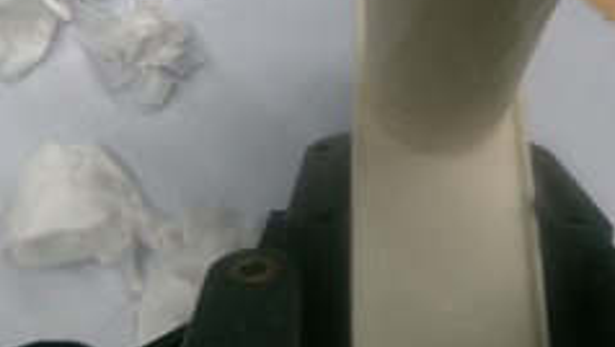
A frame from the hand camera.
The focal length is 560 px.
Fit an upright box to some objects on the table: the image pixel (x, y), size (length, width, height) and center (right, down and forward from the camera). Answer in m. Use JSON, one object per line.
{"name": "crumpled white tissue", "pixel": [71, 203], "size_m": [0.034, 0.034, 0.020], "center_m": [-0.060, 0.004, 0.155]}

